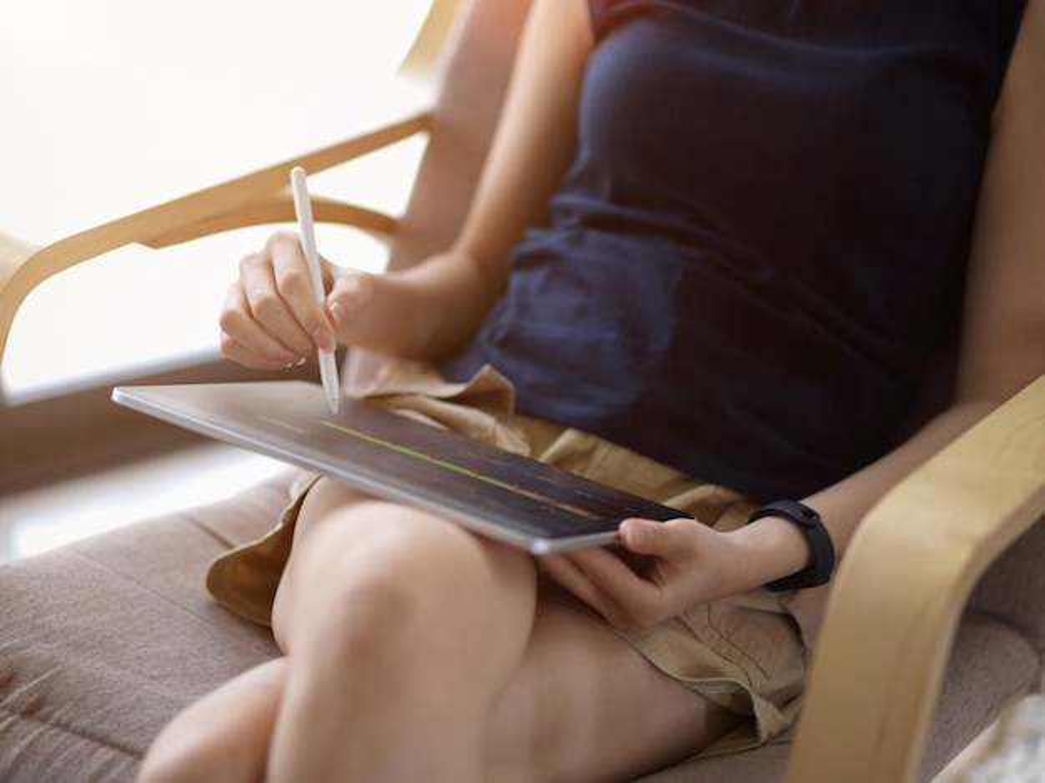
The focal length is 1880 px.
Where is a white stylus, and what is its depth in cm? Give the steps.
Position in the image: (316, 277)
Edges: (297, 166), (336, 411)
Apparent size = √((336 - 297)² + (411 - 166)²) = 248 px
Real size ≈ 13.2 cm
Depth = focal length × real size / apparent size = 1880 × 13.2 / 248 = 100.1 cm
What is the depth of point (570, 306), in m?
1.164
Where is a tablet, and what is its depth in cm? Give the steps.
Position in the image: (403, 461)
Edges: (122, 386), (683, 516)
Apparent size = √((683 - 122)² + (516 - 386)²) = 576 px
Real size ≈ 28.1 cm
Depth = focal length × real size / apparent size = 1880 × 28.1 / 576 = 91.7 cm
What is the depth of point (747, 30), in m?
1.154
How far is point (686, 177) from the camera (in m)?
1.162
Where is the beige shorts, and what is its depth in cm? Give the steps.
Position in the image: (688, 645)
Edges: (302, 474), (808, 645)
Apparent size = √((808 - 302)² + (645 - 474)²) = 534 px
Real size ≈ 29.5 cm
Depth = focal length × real size / apparent size = 1880 × 29.5 / 534 = 103.9 cm
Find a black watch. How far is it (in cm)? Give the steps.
Position in the image: (812, 536)
Edges: (788, 501), (818, 585)
Apparent size = √((818 - 788)² + (585 - 501)²) = 89 px
Real size ≈ 4.6 cm
Depth = focal length × real size / apparent size = 1880 × 4.6 / 89 = 97.2 cm
